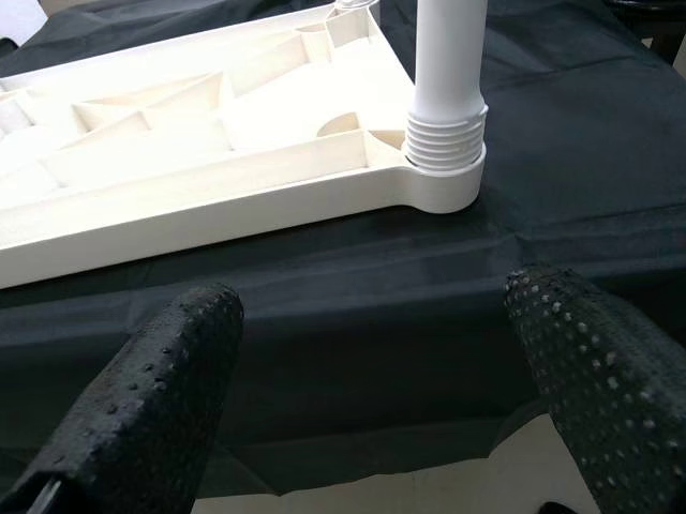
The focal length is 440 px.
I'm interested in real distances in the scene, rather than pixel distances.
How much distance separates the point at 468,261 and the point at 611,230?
0.314 ft

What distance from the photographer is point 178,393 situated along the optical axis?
65 mm

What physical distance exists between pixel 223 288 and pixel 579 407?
73 millimetres

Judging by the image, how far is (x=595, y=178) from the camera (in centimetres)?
31.4

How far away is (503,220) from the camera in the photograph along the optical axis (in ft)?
0.99

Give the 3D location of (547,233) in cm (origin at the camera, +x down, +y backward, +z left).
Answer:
(-1.5, -28.8, -13.5)

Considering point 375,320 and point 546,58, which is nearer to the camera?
point 375,320

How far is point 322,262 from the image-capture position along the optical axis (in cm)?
29.6

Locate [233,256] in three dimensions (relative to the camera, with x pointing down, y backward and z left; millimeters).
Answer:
(0, -310, 80)

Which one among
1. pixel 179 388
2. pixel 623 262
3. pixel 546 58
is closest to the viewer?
pixel 179 388

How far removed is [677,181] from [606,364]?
1.002 ft

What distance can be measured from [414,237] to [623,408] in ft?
0.78

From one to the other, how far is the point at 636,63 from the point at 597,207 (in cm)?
22.1

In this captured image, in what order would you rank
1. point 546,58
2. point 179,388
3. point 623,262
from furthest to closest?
point 546,58
point 623,262
point 179,388

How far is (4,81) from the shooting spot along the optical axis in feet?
1.58

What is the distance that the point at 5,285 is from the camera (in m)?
0.32

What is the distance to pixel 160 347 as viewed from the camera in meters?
0.07

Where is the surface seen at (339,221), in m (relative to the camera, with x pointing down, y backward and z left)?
(-0.026, -0.313, 0.004)

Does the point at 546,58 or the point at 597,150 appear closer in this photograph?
the point at 597,150

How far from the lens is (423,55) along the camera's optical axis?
0.24m

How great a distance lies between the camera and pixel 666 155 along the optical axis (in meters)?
0.32
